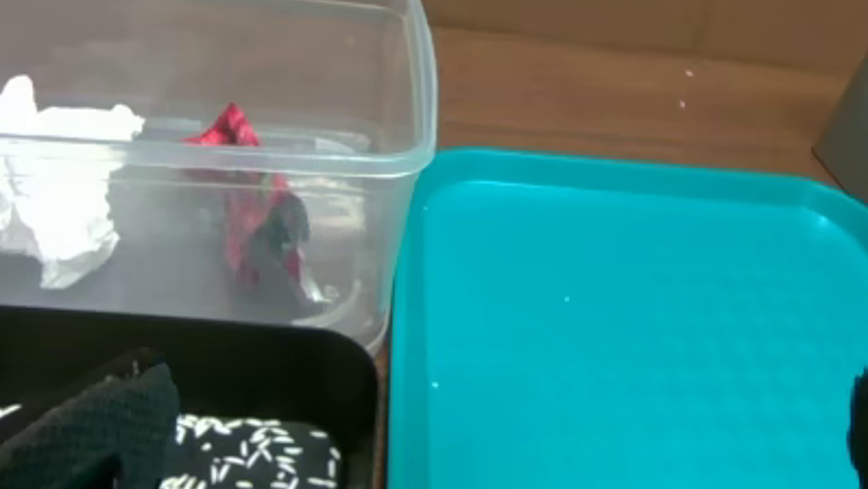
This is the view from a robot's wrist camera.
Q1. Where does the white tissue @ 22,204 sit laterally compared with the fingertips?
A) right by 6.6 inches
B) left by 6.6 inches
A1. B

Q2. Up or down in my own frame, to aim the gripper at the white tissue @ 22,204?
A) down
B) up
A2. A

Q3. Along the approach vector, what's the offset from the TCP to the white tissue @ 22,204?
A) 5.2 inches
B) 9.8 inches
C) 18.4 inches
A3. A

